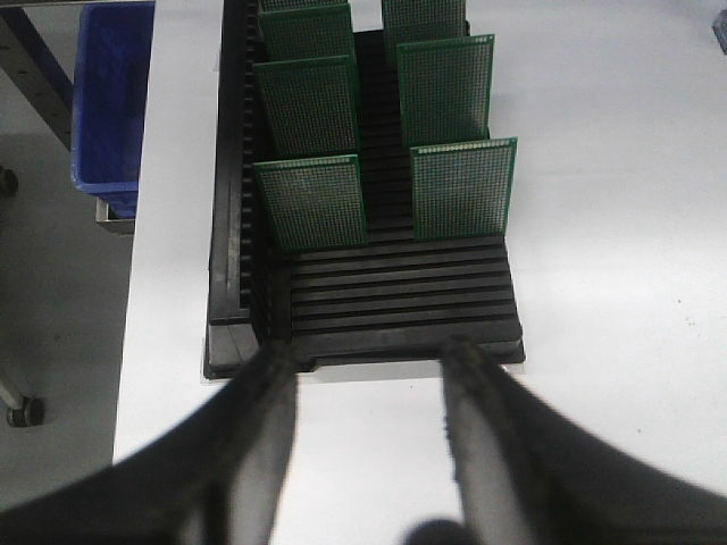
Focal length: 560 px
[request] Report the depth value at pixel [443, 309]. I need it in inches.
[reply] 13.6 inches
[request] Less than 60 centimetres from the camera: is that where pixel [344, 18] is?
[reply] yes
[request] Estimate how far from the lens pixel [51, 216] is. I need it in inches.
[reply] 49.8 inches
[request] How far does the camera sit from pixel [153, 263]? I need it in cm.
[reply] 38.4 centimetres
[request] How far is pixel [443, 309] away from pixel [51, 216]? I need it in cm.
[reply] 119.2 centimetres
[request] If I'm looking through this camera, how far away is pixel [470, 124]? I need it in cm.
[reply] 38.4 centimetres
